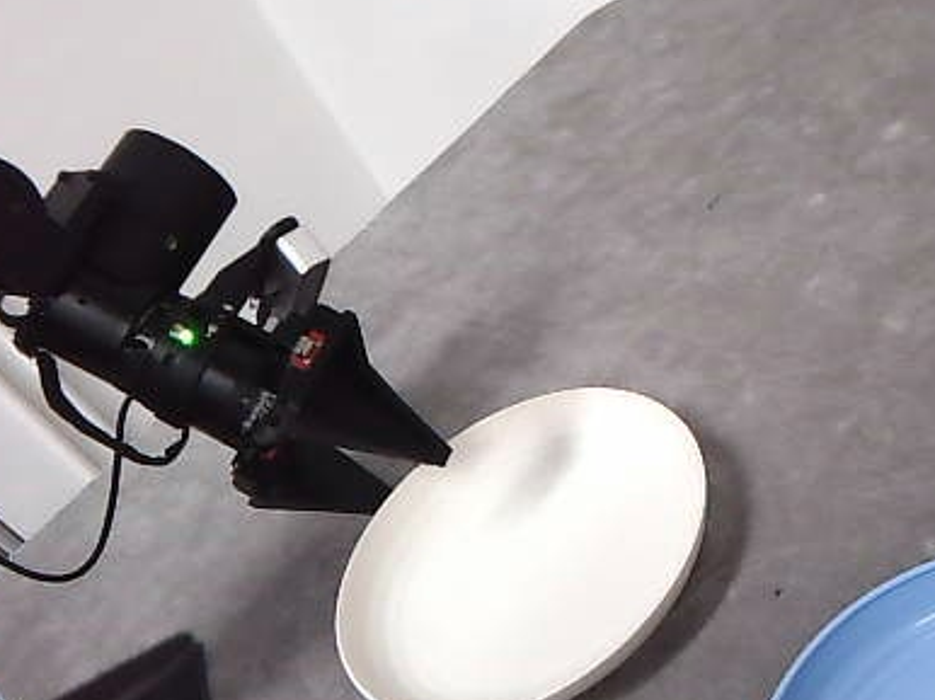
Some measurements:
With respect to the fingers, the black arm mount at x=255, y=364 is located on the left.
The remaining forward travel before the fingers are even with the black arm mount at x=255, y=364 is 35.6 cm.
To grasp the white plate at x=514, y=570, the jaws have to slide left.
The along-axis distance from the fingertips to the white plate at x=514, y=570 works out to 37.6 cm.
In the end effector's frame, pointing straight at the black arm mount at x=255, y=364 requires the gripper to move down.
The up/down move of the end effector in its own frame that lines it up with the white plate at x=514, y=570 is 20.5 cm down.
